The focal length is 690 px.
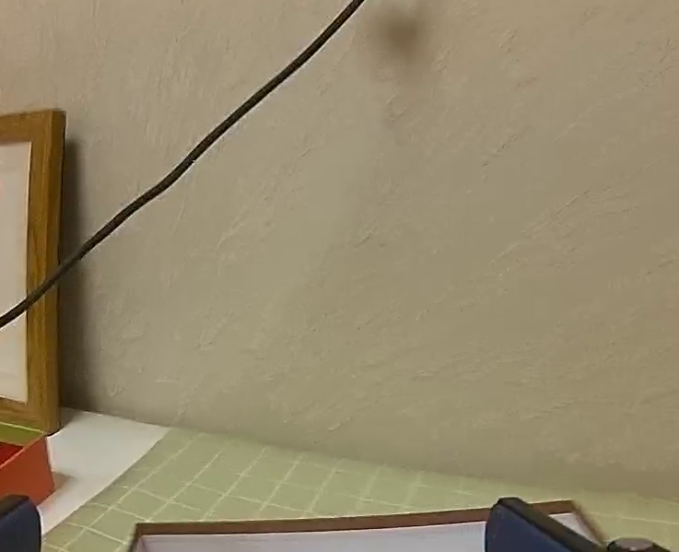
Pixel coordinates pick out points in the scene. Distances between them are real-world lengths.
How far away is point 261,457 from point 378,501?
0.13 meters

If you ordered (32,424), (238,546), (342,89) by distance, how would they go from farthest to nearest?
1. (32,424)
2. (342,89)
3. (238,546)

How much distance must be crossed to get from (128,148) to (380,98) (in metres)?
0.27

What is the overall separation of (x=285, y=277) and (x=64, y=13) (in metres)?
0.38

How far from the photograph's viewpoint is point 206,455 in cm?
63.8

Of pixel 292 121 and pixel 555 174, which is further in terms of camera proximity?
pixel 292 121

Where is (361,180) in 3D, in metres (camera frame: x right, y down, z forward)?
(0.020, -0.087, 0.619)

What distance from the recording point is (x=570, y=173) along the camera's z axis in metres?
0.56

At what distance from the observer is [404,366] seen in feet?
2.10

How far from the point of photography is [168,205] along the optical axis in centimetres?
68.3

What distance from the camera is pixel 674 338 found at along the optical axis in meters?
0.56

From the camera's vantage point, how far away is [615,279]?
565mm

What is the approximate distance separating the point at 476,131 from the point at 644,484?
1.181 feet

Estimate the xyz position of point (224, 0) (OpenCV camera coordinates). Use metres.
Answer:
(-0.105, -0.268, 0.621)

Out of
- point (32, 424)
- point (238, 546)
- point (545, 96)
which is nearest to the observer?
point (238, 546)

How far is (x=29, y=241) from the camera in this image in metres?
0.67

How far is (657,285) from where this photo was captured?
0.56 m

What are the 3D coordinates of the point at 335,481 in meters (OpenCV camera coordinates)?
(-0.002, 0.183, 0.598)

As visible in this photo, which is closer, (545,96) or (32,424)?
(545,96)

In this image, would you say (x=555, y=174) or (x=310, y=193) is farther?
(x=310, y=193)

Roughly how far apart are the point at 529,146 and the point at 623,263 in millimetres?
128

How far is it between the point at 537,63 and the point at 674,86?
12.1cm

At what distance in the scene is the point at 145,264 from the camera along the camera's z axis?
705mm
